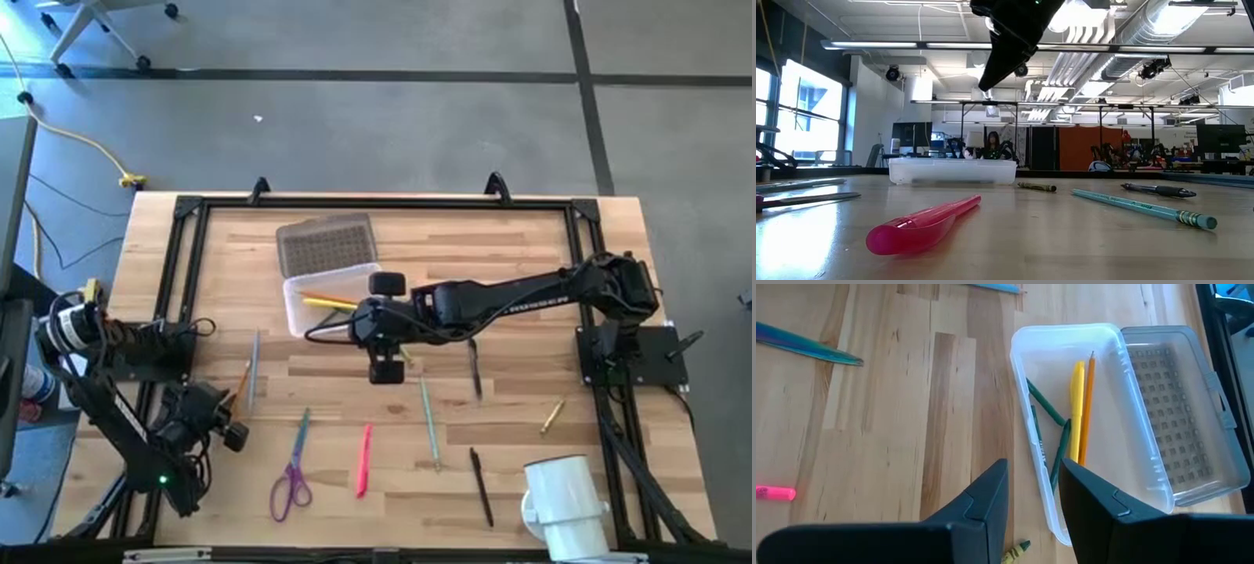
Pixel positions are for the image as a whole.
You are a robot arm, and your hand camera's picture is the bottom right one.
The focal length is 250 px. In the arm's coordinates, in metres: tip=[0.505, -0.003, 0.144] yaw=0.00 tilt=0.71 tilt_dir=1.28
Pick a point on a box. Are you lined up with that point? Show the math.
Box: pixel (1020, 385)
Where the gripper would land, going straight down: (983, 489)
Error right in the image ~ 0.030 m
Error up in the image ~ 0.100 m
Image right, in the arm's axes = (cos(yaw), sin(yaw)) = (cos(0.00), sin(0.00)) = (1.000, 0.000)
Image up, in the arm's axes = (-sin(yaw), cos(yaw)) = (0.000, 1.000)
Move = error right * image right + error up * image up = 0.030 * (1.000, 0.000) + 0.100 * (0.000, 1.000) = (0.030, 0.100) m
Goal = tip + move = (0.505, -0.003) + (0.030, 0.100) = (0.535, 0.097) m
Length of the move = sqrt(0.030**2 + 0.100**2) = 0.104 m
Lined up (within 0.02 m)? 0.104 >= 0.02, so no
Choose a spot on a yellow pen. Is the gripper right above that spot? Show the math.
Yellow pen: pixel (1075, 401)
Where the gripper would land, going straight down: (983, 489)
Error right in the image ~ 0.098 m
Error up in the image ~ 0.097 m
Image right, in the arm's axes = (cos(yaw), sin(yaw)) = (cos(0.00), sin(0.00)) = (1.000, 0.000)
Image up, in the arm's axes = (-sin(yaw), cos(yaw)) = (0.000, 1.000)
Move = error right * image right + error up * image up = 0.098 * (1.000, 0.000) + 0.097 * (0.000, 1.000) = (0.098, 0.097) m
Goal = tip + move = (0.505, -0.003) + (0.098, 0.097) = (0.603, 0.094) m
Length of the move = sqrt(0.098**2 + 0.097**2) = 0.138 m
Lined up (within 0.02 m)? 0.138 >= 0.02, so no
